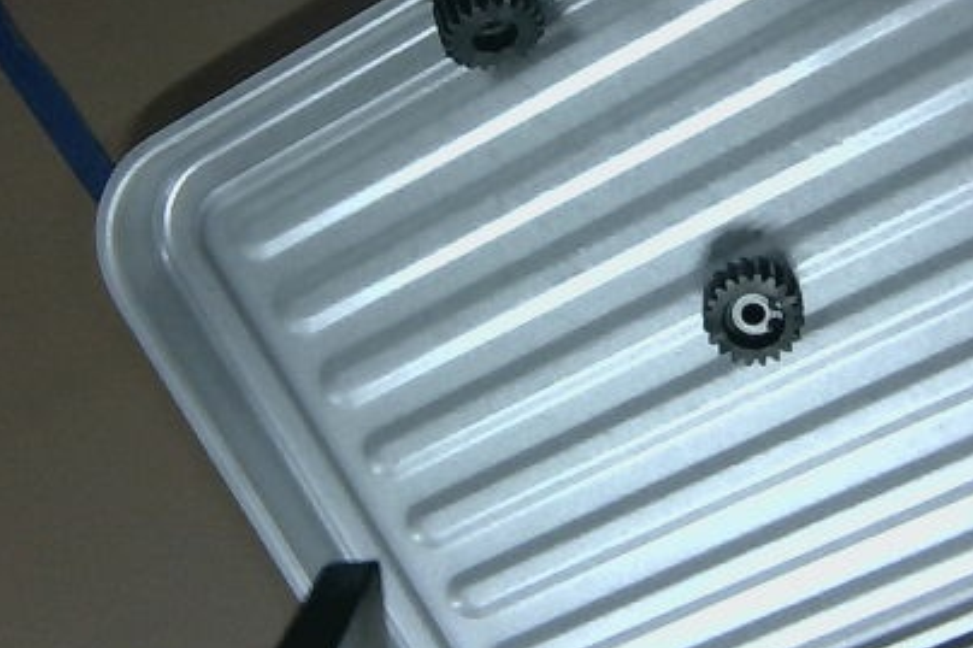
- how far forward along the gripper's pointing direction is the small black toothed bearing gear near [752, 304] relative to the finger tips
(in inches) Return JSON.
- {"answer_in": 3.3}
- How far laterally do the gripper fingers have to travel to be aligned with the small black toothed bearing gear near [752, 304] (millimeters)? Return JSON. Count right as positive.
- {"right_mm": 13}
